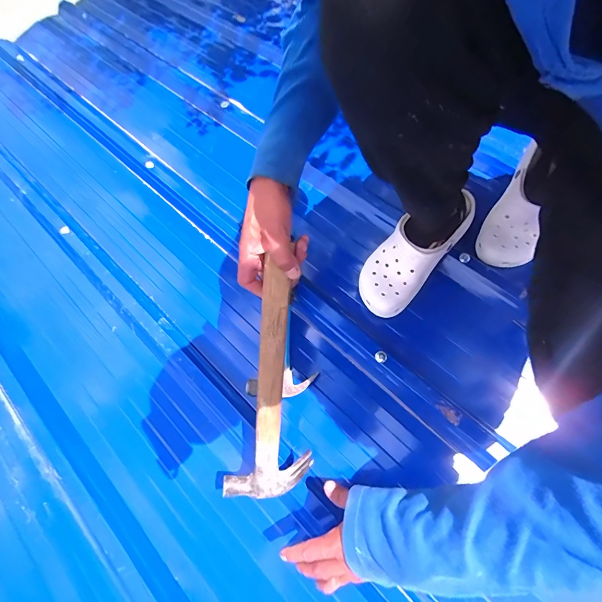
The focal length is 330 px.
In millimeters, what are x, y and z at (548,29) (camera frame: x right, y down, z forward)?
(110, -121, 146)

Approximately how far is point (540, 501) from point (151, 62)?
127.5 cm

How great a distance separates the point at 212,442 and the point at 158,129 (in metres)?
0.81

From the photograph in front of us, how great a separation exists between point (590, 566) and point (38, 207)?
42.99 inches

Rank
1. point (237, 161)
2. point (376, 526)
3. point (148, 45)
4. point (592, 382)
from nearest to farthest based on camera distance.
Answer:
1. point (592, 382)
2. point (376, 526)
3. point (237, 161)
4. point (148, 45)

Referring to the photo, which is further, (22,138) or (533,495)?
(22,138)

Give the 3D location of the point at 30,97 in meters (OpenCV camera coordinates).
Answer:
(-0.839, -0.628, 1.015)

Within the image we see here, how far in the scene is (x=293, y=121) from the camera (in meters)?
0.38

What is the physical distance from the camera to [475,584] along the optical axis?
11.61 inches

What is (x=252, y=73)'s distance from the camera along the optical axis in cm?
93.6

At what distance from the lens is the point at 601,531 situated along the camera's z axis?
0.778 feet

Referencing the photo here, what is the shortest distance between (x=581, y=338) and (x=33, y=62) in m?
1.53

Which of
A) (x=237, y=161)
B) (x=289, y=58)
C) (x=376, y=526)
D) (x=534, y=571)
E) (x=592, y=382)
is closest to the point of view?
(x=534, y=571)

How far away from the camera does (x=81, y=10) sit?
1156mm

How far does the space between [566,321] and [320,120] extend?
349 mm

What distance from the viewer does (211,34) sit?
101.2 cm

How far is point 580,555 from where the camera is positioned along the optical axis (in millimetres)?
243

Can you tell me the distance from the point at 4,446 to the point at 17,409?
0.07 m

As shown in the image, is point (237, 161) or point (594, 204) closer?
point (594, 204)

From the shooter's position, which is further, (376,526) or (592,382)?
(376,526)

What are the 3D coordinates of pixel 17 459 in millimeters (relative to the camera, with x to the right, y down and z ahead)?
(-503, 280, 582)

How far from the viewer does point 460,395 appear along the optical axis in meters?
0.61

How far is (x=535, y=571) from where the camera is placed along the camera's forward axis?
267 millimetres
